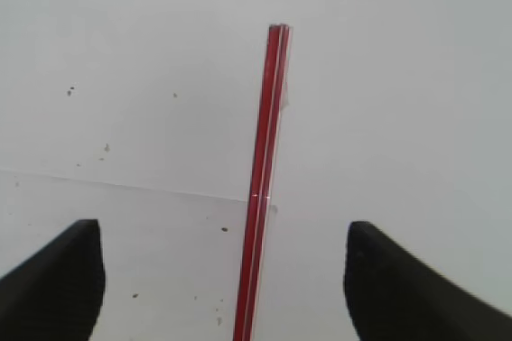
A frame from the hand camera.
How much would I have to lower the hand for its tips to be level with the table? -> around 12 centimetres
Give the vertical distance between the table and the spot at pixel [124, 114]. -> around 0 centimetres
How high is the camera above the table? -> around 23 centimetres
